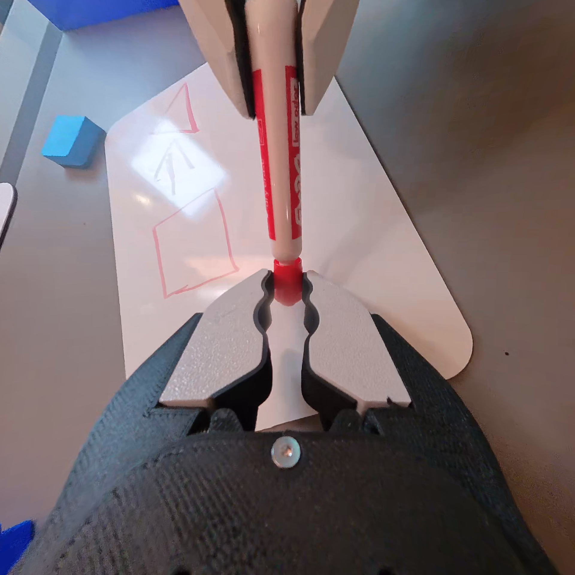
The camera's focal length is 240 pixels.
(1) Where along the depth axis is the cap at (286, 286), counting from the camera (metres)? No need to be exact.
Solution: Around 0.13 metres
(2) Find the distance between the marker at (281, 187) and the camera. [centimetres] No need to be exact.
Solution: Around 10 centimetres
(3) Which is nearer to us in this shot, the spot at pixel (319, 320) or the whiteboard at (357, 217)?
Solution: The spot at pixel (319, 320)
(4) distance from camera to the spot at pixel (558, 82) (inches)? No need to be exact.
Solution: Around 6 inches
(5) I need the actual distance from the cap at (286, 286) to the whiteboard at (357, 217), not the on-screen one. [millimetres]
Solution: Around 72 millimetres
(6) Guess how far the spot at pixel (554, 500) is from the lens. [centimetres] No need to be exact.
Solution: Around 11 centimetres
